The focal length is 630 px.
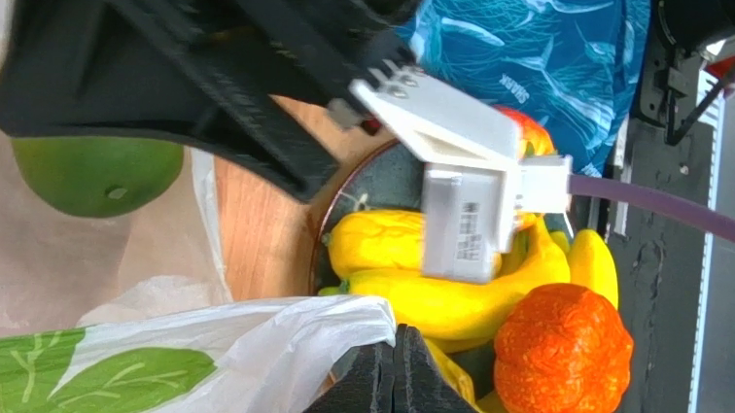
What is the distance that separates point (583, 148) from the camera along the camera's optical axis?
457 mm

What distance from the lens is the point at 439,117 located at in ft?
0.661

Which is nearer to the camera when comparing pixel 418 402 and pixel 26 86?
pixel 418 402

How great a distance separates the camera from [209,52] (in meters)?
0.181

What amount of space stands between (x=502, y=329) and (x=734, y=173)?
38.3 centimetres

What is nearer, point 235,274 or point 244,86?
point 244,86

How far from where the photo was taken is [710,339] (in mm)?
535

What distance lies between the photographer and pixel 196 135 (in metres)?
0.194

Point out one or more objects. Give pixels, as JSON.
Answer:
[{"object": "plastic bag", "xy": [133, 370]}]

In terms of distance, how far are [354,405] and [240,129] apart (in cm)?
11.6

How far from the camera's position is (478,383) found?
1.134 feet

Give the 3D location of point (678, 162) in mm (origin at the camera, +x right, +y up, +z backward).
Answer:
(270, 38, -541)

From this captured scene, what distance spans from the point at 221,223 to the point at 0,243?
10.9 centimetres

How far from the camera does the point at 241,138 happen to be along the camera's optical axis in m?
0.191

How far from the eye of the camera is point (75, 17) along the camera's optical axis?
0.641 ft

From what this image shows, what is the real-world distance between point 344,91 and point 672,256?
0.439m

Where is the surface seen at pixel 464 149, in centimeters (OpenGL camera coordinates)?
(3.0, 1.7, -19.7)

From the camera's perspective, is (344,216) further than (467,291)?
Yes
